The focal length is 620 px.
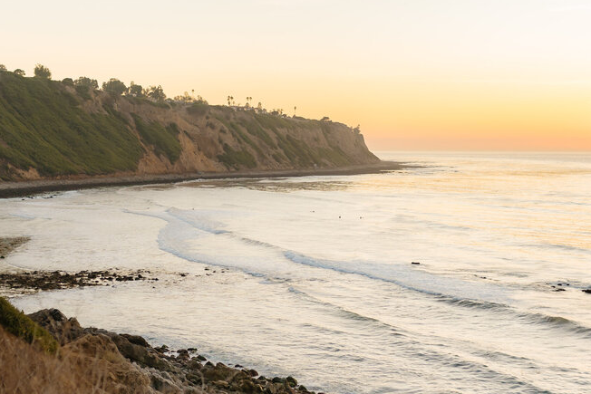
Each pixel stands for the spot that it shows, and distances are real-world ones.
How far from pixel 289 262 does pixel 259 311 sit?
1066 cm

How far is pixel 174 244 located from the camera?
127 feet

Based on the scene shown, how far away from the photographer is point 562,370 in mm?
16580

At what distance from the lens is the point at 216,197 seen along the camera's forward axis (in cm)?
7727

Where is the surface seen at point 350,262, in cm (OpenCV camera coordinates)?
(288, 347, 3302)

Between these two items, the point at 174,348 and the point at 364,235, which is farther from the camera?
the point at 364,235

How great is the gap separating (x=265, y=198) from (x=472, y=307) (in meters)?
54.5

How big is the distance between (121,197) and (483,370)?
66.4 m

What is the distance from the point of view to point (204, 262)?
32.7 m

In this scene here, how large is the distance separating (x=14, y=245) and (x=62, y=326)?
22623 mm

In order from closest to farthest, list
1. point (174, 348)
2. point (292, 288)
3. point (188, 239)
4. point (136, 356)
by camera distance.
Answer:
1. point (136, 356)
2. point (174, 348)
3. point (292, 288)
4. point (188, 239)

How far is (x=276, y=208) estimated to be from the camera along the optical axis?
208 feet

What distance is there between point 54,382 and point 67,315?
54.1 feet

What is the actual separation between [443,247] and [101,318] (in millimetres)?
23318

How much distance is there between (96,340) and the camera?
1251 cm

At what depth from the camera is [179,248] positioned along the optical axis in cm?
3709

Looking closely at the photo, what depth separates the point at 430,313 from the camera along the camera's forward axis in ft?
73.3

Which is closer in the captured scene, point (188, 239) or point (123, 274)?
point (123, 274)

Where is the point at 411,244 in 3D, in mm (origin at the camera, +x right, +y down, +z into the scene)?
(7274, 2987, 39484)

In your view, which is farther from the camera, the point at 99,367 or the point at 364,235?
the point at 364,235

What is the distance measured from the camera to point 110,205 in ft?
213

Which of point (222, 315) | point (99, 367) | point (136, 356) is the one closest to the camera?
point (99, 367)

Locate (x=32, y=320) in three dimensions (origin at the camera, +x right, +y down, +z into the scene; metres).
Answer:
(-7.07, 3.31, 16.41)
